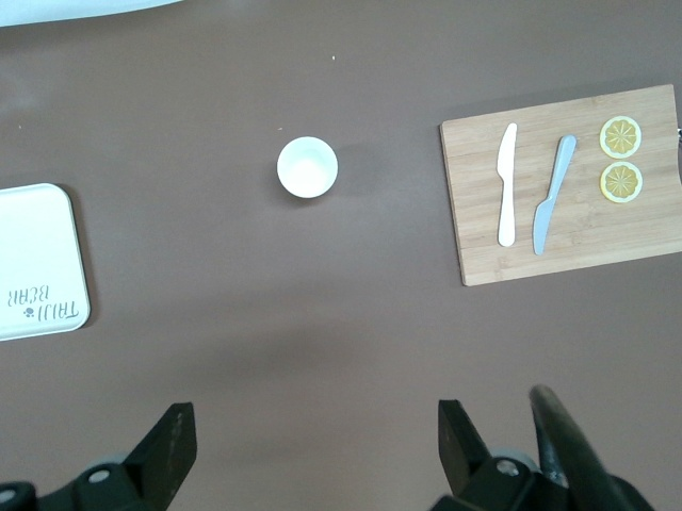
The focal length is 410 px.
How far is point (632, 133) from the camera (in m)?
0.578
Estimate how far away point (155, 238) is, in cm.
61.0
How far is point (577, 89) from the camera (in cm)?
58.8
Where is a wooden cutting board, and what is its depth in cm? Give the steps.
Pixel: (595, 231)
Edges: (554, 104), (581, 268)
Apparent span = sqrt((581 - 554)^2 + (268 - 104)^2) = 166 px
True span ≈ 23.7 cm
Distance from the camera = focal length * true span / apparent span = 410 * 23.7 / 166 = 58.5 cm
